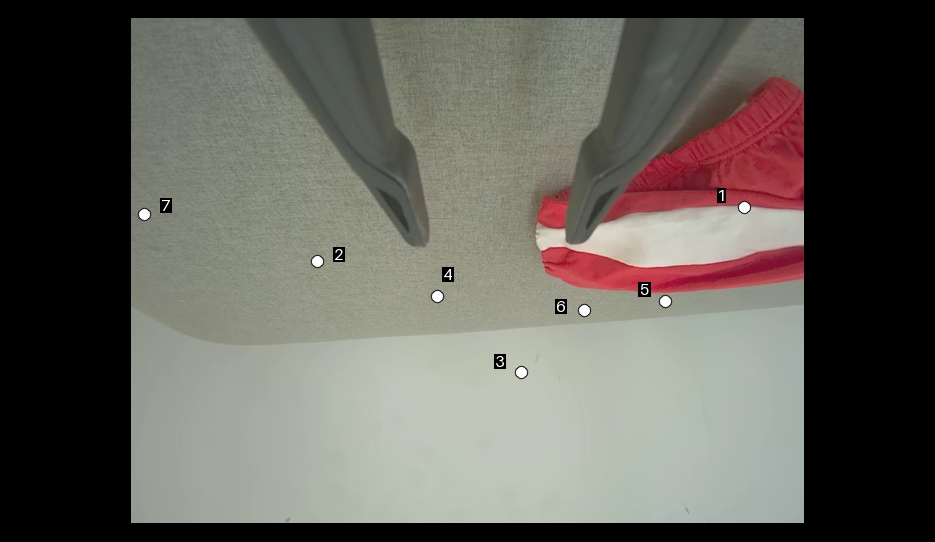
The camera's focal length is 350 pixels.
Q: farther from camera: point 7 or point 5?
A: point 5
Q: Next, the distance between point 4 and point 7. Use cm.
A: 23.2cm
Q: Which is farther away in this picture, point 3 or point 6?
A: point 3
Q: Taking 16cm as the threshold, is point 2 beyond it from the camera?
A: yes
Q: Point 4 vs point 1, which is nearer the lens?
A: point 1
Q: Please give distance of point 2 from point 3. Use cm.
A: 44.0cm
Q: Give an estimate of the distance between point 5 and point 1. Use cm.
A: 24.9cm
